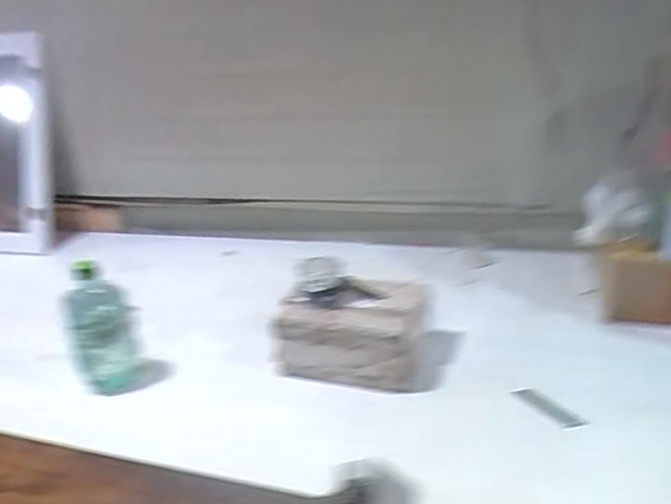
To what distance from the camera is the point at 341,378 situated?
839mm

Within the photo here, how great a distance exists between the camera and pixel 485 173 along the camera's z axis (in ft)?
4.031

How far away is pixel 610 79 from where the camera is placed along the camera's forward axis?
3.369 ft

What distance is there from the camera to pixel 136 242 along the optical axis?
156.3 cm

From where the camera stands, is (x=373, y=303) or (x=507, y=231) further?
(x=507, y=231)

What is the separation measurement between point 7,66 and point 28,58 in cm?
12.3

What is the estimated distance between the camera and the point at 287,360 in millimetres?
880

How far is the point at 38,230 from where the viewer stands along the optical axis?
1.518 meters

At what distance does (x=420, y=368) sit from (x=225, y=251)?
2.555ft

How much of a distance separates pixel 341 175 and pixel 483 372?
704 mm

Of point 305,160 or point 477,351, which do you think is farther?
point 305,160

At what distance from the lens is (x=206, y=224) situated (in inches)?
59.54

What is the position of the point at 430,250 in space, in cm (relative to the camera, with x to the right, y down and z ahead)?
(22.7, -0.3, 129.8)

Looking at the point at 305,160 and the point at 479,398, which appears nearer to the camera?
the point at 479,398

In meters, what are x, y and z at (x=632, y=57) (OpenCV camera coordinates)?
(0.546, -0.357, 0.979)

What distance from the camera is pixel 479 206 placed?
125.2cm

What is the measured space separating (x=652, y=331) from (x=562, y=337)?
0.151m

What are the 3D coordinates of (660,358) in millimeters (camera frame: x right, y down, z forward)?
(498, 164, 814)

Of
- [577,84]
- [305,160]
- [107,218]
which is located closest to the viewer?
[577,84]

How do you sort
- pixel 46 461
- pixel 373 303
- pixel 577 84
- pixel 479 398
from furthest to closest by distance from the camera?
pixel 577 84, pixel 373 303, pixel 479 398, pixel 46 461

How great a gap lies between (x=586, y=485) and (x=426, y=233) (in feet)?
2.494

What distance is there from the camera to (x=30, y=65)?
56.88 inches

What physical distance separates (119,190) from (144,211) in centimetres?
21.9
